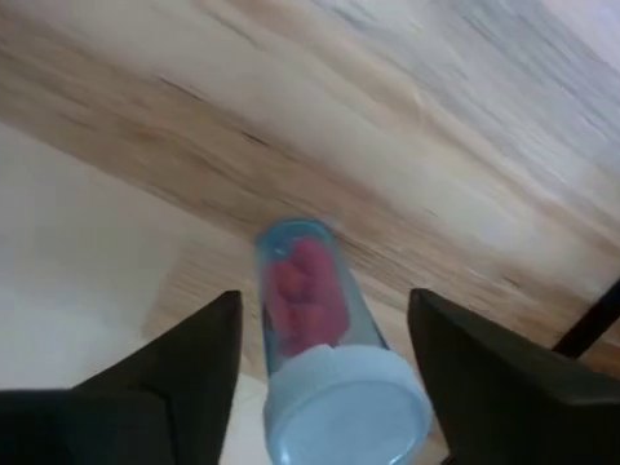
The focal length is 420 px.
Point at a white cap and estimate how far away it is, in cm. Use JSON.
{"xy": [348, 412], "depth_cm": 6.9}
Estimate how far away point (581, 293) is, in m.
0.146
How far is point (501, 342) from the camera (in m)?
0.073
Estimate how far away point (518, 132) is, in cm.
11.6
